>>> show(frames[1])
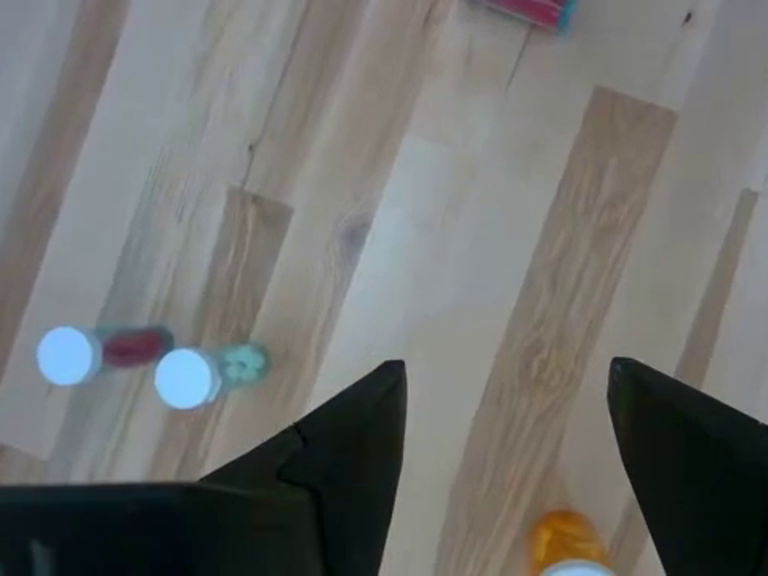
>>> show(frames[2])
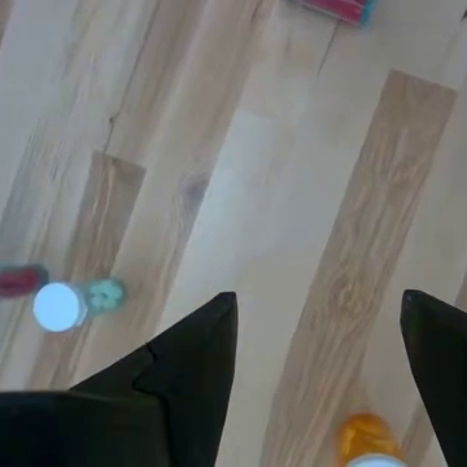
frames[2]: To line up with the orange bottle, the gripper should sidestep right.
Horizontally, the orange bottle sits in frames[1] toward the right.
